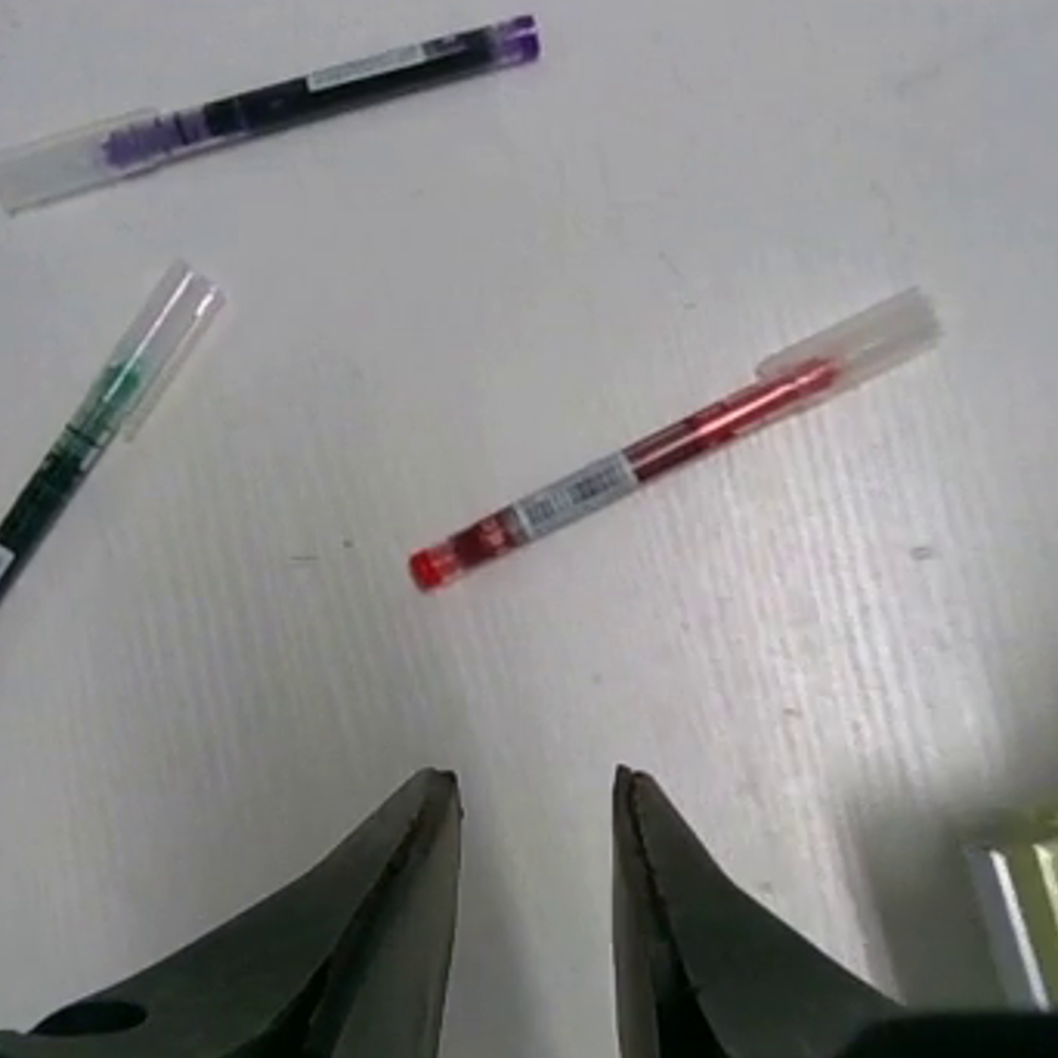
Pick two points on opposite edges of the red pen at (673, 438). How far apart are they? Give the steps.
Physical span: about 14.1 cm
Opposite edges: (408, 567), (931, 314)
Span in the image = sqrt((931 - 408)^2 + (567 - 314)^2) = 581 px
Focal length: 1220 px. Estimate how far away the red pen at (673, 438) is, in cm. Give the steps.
Distance from the camera = focal length * physical span / span in the image = 1220 * 14.1 / 581 = 29.6 cm
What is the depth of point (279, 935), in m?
0.093
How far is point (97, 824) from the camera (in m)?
0.299
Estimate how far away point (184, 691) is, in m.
0.300
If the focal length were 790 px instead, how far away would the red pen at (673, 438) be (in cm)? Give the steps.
Distance from the camera = focal length * physical span / span in the image = 790 * 14.1 / 581 = 19.2 cm
